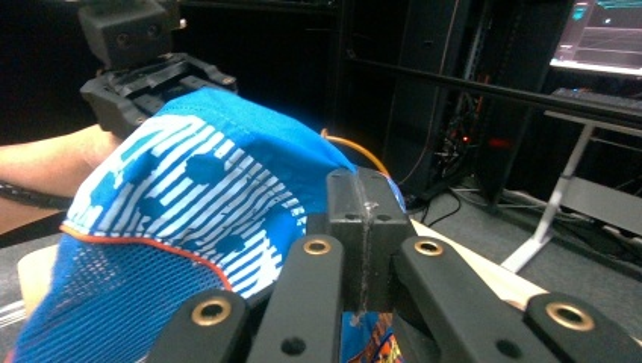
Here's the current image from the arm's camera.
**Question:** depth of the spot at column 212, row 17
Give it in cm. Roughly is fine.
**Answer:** About 119 cm.

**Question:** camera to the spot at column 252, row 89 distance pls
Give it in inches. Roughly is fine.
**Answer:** About 56 in.

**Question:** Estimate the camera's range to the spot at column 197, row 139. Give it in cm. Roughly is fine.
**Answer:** About 12 cm.

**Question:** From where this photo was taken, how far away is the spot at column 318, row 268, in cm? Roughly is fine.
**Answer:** About 7 cm.

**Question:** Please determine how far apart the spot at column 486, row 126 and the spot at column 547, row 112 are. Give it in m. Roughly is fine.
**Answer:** About 0.91 m.

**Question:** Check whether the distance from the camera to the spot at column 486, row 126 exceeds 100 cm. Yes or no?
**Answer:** Yes.

